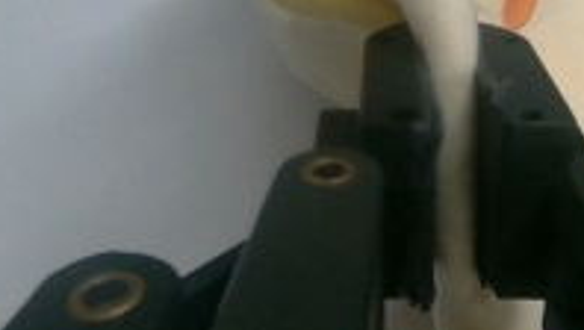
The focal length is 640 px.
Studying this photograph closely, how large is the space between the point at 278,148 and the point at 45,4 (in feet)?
0.294

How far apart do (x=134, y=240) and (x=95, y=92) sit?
0.165 feet

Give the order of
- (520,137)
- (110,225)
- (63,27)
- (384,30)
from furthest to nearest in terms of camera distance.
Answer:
(63,27) > (110,225) > (384,30) > (520,137)

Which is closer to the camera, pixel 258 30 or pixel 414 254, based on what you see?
pixel 414 254

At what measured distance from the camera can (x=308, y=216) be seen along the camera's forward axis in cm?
7.3

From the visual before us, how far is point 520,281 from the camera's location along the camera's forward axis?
8.9 cm

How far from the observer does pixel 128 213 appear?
204 millimetres

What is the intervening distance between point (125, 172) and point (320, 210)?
0.144 meters

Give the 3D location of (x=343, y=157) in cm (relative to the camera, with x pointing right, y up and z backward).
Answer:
(0.7, 0.1, -8.4)

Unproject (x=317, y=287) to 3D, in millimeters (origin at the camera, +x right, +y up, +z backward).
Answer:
(3, -12, -63)

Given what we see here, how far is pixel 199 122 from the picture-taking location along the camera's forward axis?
0.720 ft

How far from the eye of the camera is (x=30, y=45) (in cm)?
21.7

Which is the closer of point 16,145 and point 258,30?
point 16,145

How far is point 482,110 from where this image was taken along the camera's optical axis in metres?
0.096

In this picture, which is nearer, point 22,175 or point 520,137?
point 520,137

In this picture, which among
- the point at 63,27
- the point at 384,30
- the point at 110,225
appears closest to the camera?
the point at 384,30

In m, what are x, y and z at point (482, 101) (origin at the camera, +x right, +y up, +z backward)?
(0.029, 0.010, -0.095)

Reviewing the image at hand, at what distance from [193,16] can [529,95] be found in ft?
0.545

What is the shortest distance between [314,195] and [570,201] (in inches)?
1.23

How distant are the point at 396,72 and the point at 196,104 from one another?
0.131 metres

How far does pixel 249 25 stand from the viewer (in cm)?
23.7

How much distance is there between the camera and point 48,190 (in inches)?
7.94

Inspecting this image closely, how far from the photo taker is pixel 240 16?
0.781ft
